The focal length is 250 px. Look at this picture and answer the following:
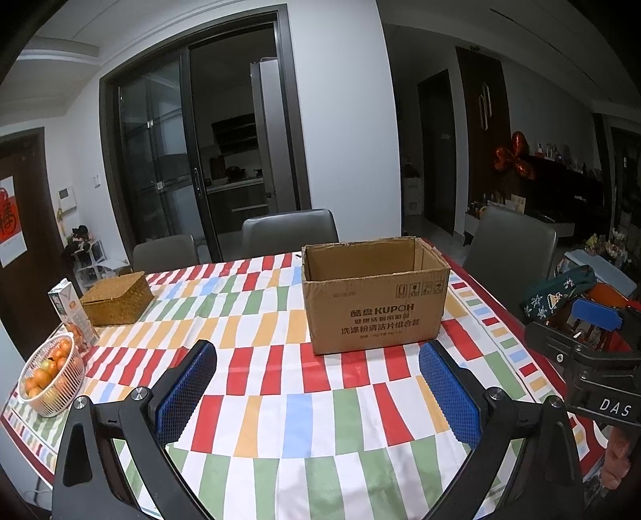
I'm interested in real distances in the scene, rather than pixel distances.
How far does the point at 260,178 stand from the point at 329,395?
129.59 inches

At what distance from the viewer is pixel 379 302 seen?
36.1cm

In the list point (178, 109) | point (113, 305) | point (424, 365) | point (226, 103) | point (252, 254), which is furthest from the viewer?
point (226, 103)

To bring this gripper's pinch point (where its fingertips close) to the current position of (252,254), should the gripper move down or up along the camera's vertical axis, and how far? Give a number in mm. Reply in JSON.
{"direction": "up", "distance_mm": 104}

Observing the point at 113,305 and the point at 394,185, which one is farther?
the point at 394,185

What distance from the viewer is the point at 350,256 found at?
18.95 inches

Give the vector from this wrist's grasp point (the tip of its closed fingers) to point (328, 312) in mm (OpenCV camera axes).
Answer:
(16, 26, 237)

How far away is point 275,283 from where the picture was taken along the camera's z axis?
0.67m

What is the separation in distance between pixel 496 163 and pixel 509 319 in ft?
8.14

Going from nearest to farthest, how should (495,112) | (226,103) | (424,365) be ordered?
(424,365)
(495,112)
(226,103)

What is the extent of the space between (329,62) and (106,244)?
218.1 centimetres

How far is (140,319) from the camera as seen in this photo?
1.838ft

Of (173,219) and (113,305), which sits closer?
(113,305)

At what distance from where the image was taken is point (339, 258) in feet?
1.58

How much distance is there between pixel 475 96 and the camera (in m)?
1.64

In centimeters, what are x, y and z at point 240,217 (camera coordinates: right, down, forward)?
(-113.3, -81.6, 345.8)

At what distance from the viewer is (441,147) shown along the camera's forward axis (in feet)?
8.54

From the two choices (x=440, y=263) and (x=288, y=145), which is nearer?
(x=440, y=263)

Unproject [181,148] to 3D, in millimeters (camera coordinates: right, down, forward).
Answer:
(-954, -871, 1378)

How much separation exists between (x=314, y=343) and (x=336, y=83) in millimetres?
1460

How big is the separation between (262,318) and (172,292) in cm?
37.8

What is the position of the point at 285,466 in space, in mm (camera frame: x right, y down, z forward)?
(-41, 247, 239)

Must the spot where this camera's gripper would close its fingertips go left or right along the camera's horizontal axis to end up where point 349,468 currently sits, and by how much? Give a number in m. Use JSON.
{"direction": "right", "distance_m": 0.039}

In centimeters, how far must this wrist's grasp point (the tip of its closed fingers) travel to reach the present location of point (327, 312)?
23.9

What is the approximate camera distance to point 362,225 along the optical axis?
1.59 metres

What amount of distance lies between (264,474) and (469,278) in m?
0.63

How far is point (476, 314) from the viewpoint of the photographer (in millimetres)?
446
